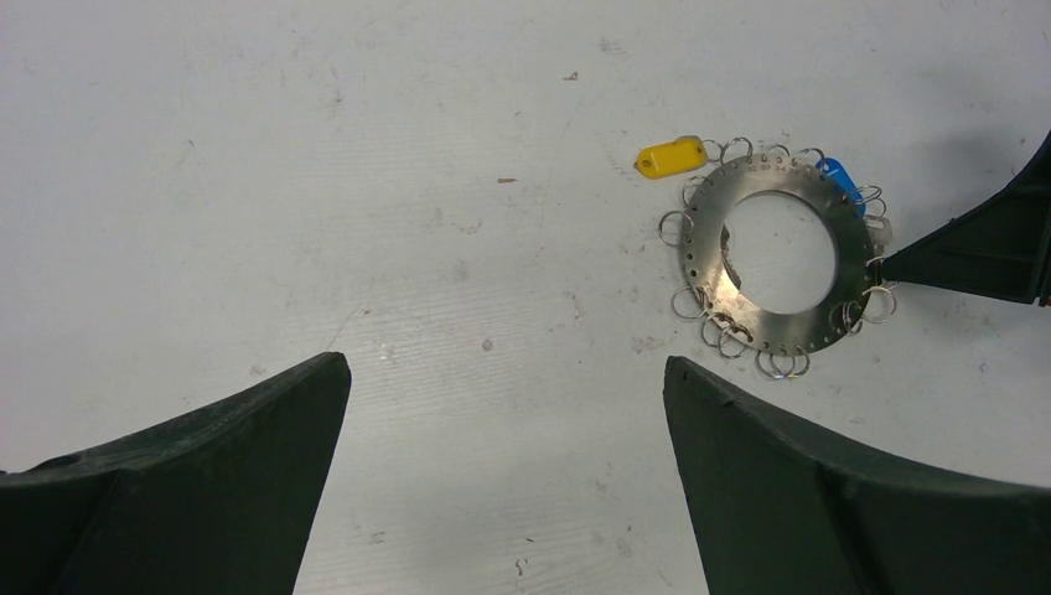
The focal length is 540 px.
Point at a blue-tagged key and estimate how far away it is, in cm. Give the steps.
Location: (829, 166)
Opposite edges: (824, 159), (865, 211)
Span in pixels = sqrt((865 - 824)^2 + (211 - 159)^2) = 66 px
Real span: about 4.7 cm
Distance from the camera = focal length * real span / span in pixels = 540 * 4.7 / 66 = 38.5 cm
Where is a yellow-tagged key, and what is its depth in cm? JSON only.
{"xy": [673, 158], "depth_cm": 36.8}
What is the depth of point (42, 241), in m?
0.317
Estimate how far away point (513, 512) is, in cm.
31.3
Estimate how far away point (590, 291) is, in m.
0.345
